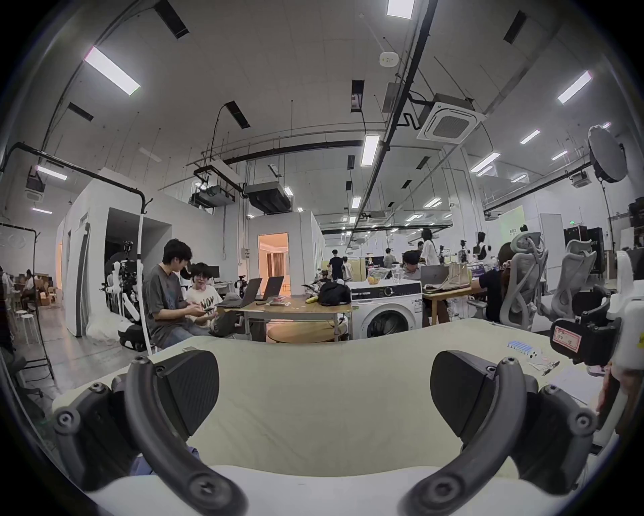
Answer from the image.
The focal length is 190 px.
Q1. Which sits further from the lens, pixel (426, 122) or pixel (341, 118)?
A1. Pixel (341, 118).

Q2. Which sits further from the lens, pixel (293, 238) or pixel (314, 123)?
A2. Pixel (293, 238).

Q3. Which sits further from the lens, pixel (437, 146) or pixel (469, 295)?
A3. Pixel (437, 146).

